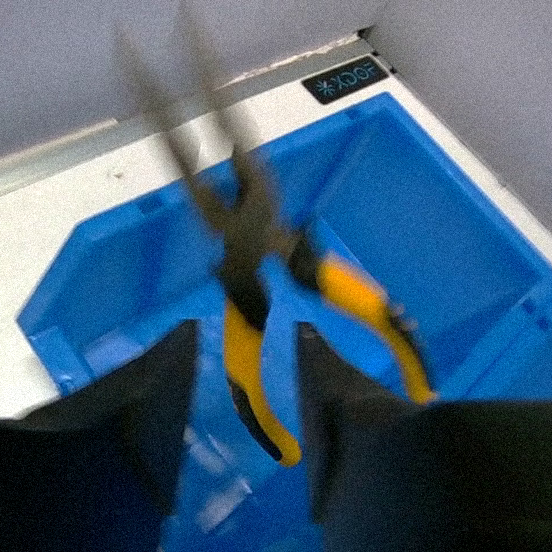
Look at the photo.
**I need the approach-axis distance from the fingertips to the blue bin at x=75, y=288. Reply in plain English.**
Approx. 3.9 centimeters.

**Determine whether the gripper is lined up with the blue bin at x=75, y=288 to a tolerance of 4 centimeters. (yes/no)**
No.

